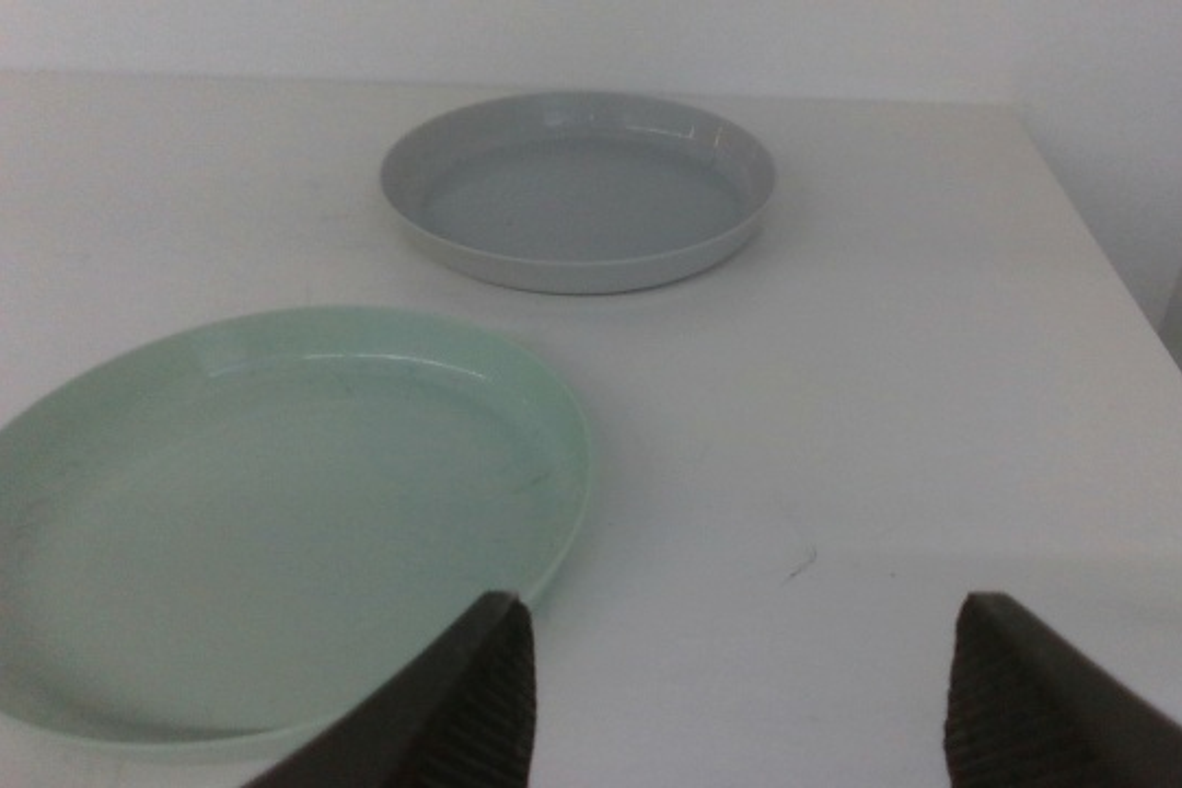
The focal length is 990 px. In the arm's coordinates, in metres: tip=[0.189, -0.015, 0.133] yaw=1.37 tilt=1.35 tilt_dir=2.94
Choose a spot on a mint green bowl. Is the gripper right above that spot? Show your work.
Mint green bowl: pixel (257, 515)
Spot straight below the gripper: below the image
Gap right in the image ≈ -0.142 m
Gap up in the image ≈ 0.155 m
Image right, in the arm's axes = (cos(yaw), sin(yaw)) = (cos(1.37), sin(1.37)) = (0.199, 0.980)
Image up, in the arm's axes = (-sin(yaw), cos(yaw)) = (-0.980, 0.199)
Move = gap right * image right + gap up * image up = -0.142 * (0.199, 0.980) + 0.155 * (-0.980, 0.199) = (-0.180, -0.108) m
Target = tip + move = (0.189, -0.015) + (-0.180, -0.108) = (0.009, -0.123) m
Length of the move = sqrt((-0.180)^2 + (-0.108)^2) = 0.210 m
Lined up (within 0.02 m)? 0.210 >= 0.02, so no
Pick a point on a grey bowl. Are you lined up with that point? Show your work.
Grey bowl: pixel (581, 187)
Spot straight below the gripper: below the image
Gap right in the image ≈ -0.064 m
Gap up in the image ≈ 0.400 m
Image right, in the arm's axes = (cos(yaw), sin(yaw)) = (cos(1.37), sin(1.37)) = (0.199, 0.980)
Image up, in the arm's axes = (-sin(yaw), cos(yaw)) = (-0.980, 0.199)
Move = gap right * image right + gap up * image up = -0.064 * (0.199, 0.980) + 0.400 * (-0.980, 0.199) = (-0.405, 0.017) m
Target = tip + move = (0.189, -0.015) + (-0.405, 0.017) = (-0.216, 0.002) m
Length of the move = sqrt((-0.405)^2 + 0.017^2) = 0.405 m
Lined up (within 0.02 m)? 0.405 >= 0.02, so no
